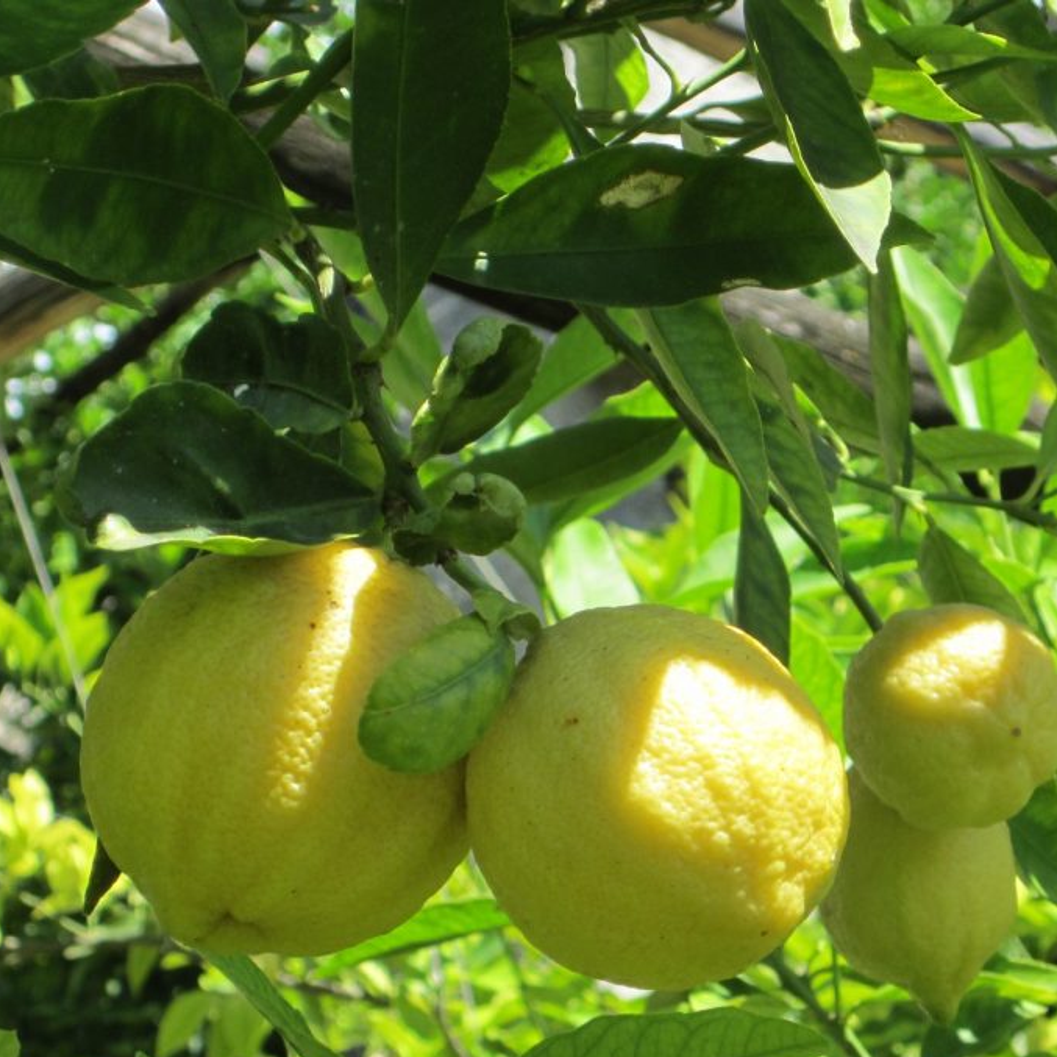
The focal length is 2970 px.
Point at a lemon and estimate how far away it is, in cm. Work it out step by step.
Location: (267, 756)
Edges: (256, 556), (278, 950)
Apparent size = sqrt((278 - 256)^2 + (950 - 556)^2) = 395 px
True size: about 7.9 cm
Depth = focal length * true size / apparent size = 2970 * 7.9 / 395 = 59.4 cm
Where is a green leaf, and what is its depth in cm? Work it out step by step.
Location: (647, 228)
Edges: (445, 247), (831, 222)
Apparent size = sqrt((831 - 445)^2 + (247 - 222)^2) = 387 px
True size: about 8.1 cm
Depth = focal length * true size / apparent size = 2970 * 8.1 / 387 = 62.2 cm
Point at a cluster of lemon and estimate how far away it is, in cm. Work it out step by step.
Location: (569, 778)
Edges: (89, 748), (1018, 807)
Apparent size = sqrt((1018 - 89)^2 + (807 - 748)^2) = 931 px
True size: about 19.0 cm
Depth = focal length * true size / apparent size = 2970 * 19.0 / 931 = 60.6 cm
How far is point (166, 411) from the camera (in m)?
0.59
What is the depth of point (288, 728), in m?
0.59
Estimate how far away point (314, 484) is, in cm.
61.9
